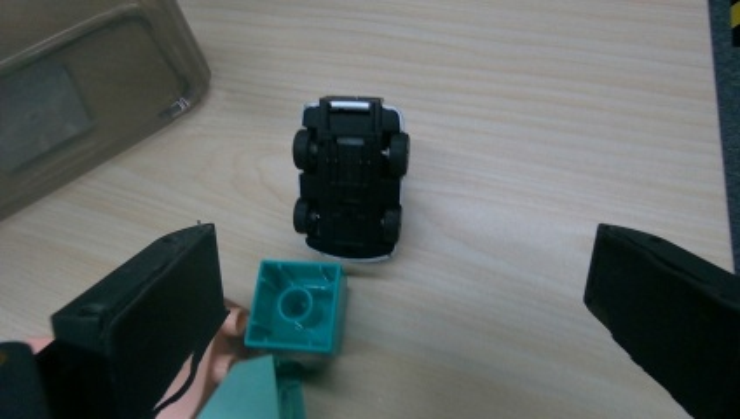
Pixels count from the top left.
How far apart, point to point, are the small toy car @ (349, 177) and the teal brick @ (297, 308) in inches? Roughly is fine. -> 2
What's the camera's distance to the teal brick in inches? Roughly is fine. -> 6
